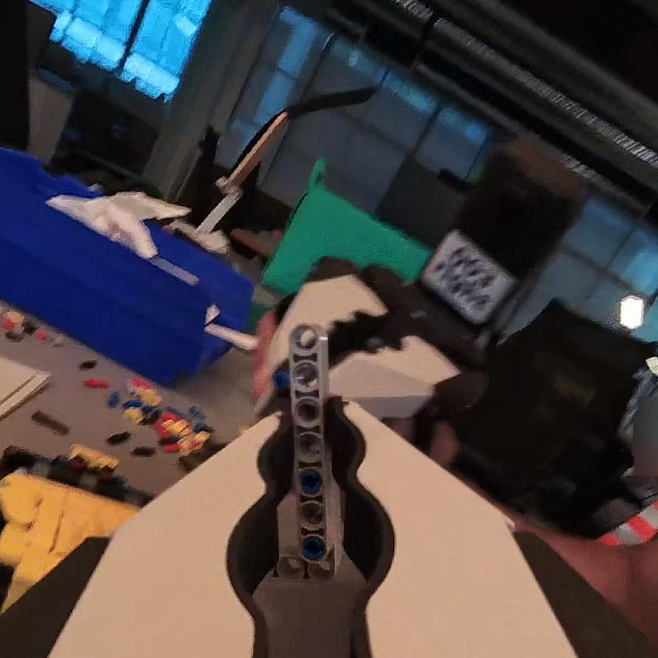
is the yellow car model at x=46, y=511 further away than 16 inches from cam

No.

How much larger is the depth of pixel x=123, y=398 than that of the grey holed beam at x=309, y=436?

Pixel x=123, y=398 is 15.5 inches farther back.

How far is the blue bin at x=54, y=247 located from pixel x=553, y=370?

44.8 inches

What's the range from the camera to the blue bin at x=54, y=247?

Around 22.7 inches.

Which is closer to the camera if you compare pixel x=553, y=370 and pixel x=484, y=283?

Looks like pixel x=484, y=283.

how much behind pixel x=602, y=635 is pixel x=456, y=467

My estimate is 43.6 inches.

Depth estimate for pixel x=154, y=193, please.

Its depth is about 176.5 inches.

